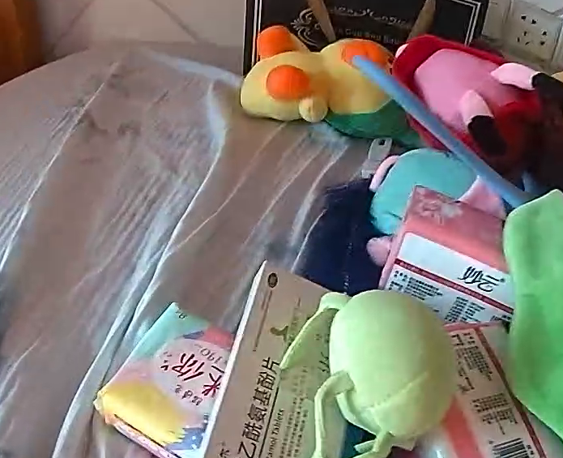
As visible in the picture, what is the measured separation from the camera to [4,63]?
25.23 inches

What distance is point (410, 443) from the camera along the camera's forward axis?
203 mm

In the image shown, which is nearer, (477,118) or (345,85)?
(477,118)

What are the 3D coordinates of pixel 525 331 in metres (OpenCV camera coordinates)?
(0.123, 0.043, 0.224)

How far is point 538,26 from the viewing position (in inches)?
23.82

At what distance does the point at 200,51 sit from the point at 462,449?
2.055 feet

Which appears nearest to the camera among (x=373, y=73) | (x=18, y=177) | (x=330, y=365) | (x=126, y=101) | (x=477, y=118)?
(x=330, y=365)

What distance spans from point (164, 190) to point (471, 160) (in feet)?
0.807

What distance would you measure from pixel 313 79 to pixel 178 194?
175 millimetres

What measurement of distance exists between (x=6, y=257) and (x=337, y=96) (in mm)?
328

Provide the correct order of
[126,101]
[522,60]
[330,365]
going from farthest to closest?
[522,60]
[126,101]
[330,365]

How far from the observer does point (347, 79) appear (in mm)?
469

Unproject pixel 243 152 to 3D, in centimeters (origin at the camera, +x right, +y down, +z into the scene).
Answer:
(-3.3, -7.0, 45.4)

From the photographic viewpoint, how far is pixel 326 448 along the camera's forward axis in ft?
0.608

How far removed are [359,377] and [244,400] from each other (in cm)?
4.9

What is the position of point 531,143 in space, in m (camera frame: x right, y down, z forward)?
(0.177, -0.071, 0.323)

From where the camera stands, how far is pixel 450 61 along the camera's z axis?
1.133ft

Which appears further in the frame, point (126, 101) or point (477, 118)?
point (126, 101)

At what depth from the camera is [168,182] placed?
0.414m

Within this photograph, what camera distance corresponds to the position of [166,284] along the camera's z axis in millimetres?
312

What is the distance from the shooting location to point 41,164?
1.415 ft

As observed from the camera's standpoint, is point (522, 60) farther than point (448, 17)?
Yes

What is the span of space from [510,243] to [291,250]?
16.3cm
